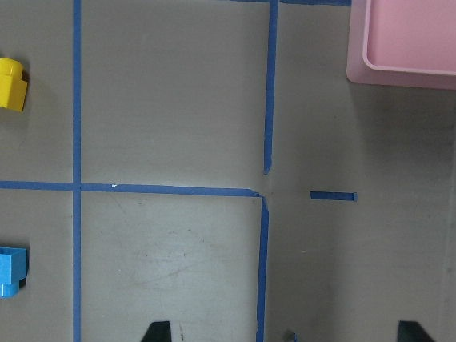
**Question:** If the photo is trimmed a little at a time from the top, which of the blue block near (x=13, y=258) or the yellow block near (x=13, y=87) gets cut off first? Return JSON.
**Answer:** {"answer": "the yellow block"}

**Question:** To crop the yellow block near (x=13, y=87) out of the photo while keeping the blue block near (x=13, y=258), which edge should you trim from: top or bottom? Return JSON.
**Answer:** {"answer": "top"}

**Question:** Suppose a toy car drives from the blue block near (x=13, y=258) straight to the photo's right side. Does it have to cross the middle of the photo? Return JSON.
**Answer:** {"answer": "yes"}

